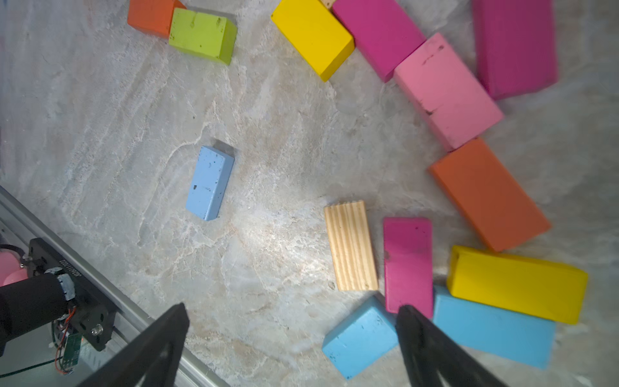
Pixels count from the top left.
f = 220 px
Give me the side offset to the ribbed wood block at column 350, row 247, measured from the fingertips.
0.039 meters right.
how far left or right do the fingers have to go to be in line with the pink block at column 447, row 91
0.090 meters right.
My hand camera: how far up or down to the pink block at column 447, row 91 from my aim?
0.081 meters up.
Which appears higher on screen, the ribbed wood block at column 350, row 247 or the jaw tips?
The ribbed wood block at column 350, row 247.
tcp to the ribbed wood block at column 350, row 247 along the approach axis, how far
0.064 meters.
